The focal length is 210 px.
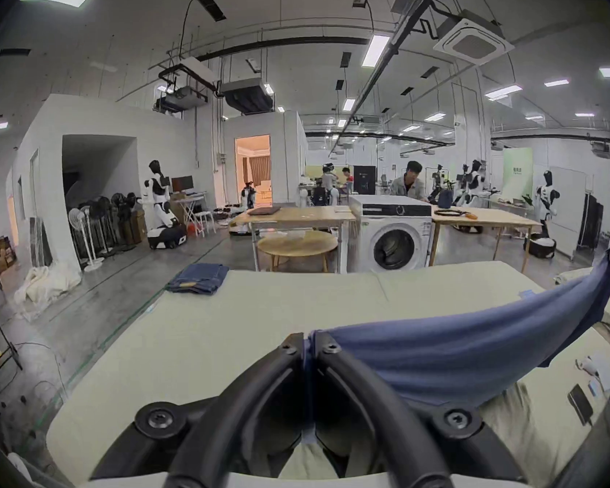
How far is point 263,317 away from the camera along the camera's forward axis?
694 mm

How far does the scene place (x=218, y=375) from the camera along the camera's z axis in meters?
0.443

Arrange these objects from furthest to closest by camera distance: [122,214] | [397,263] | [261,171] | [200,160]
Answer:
[261,171] → [200,160] → [122,214] → [397,263]

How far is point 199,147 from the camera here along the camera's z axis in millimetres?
5082

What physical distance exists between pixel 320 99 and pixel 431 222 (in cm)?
871.9

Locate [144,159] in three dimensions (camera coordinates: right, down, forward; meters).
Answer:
(-3.607, -1.893, 3.499)

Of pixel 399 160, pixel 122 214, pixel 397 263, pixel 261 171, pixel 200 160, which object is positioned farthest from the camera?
pixel 399 160

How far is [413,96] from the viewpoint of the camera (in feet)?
22.943

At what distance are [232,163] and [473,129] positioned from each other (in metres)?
7.697

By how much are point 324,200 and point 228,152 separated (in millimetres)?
4560

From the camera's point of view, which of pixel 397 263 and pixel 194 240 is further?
pixel 194 240

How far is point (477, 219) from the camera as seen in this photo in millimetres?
1420

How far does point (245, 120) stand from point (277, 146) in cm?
134.2

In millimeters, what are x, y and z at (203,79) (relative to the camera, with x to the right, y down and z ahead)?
(-2354, -3809, 3428)

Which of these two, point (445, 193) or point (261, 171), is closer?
point (445, 193)

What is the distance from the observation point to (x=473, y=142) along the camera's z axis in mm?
4502

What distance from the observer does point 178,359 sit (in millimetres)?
468

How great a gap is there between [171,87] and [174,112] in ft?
3.808

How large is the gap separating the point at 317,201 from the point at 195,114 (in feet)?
16.525

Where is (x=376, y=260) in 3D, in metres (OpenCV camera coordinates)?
(0.561, 0.130, 1.567)

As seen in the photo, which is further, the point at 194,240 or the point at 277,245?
the point at 194,240

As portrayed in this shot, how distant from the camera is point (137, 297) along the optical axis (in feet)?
5.620

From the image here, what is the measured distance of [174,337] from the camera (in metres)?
0.548
